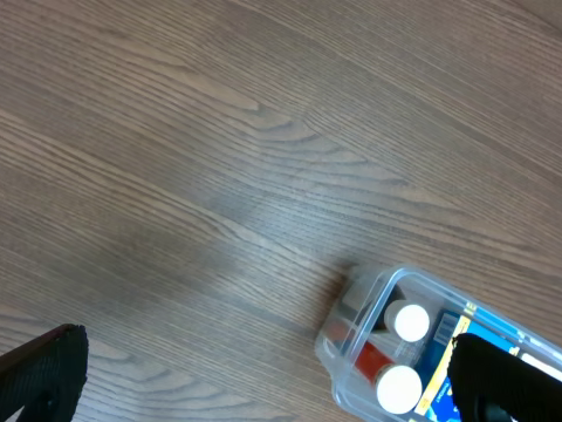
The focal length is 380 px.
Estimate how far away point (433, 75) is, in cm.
43.1
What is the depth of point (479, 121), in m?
0.442
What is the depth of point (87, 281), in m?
0.365
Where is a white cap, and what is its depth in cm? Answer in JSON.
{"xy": [399, 382], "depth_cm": 27.3}
